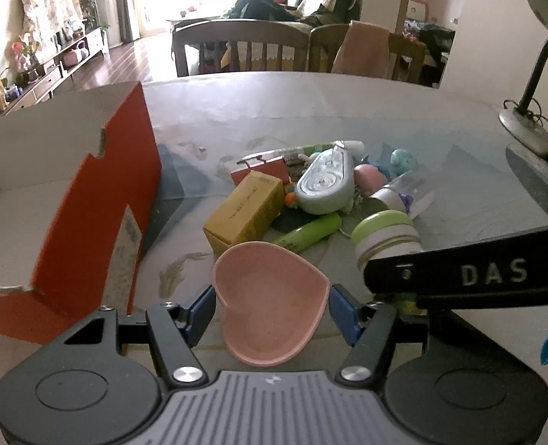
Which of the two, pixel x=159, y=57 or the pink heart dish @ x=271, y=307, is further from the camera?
pixel x=159, y=57
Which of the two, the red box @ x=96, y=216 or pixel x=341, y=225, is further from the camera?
pixel x=341, y=225
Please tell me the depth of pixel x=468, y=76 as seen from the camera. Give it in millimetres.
821 millimetres
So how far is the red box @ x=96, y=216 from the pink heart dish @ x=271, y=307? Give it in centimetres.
12.2 centimetres
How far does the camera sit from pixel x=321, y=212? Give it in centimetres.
23.2 centimetres
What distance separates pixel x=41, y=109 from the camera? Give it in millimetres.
216 millimetres
